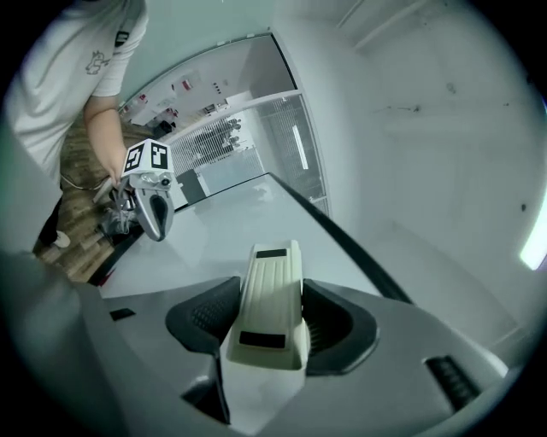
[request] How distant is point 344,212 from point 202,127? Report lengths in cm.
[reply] 205.5 cm
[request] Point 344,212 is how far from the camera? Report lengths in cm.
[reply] 172.2 cm
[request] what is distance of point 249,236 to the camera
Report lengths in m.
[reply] 0.241 m
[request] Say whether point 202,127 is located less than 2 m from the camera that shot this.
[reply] yes
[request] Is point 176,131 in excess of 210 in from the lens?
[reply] no
